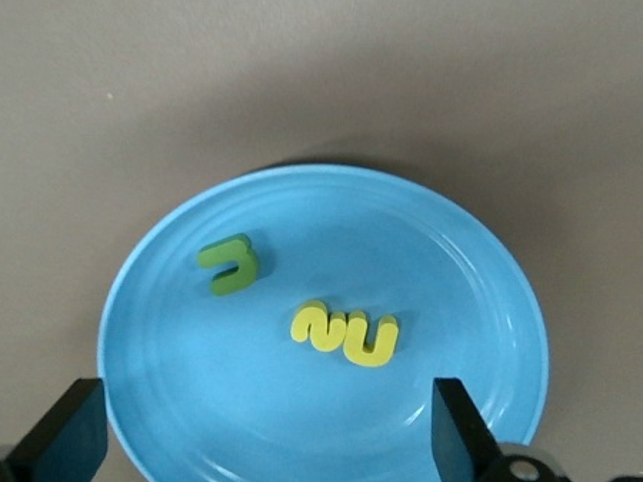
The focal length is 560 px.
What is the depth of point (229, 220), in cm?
23.7
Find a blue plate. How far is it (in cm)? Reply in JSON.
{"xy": [187, 389], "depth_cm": 26.3}
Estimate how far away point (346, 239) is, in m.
0.24
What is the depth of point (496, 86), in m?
0.23
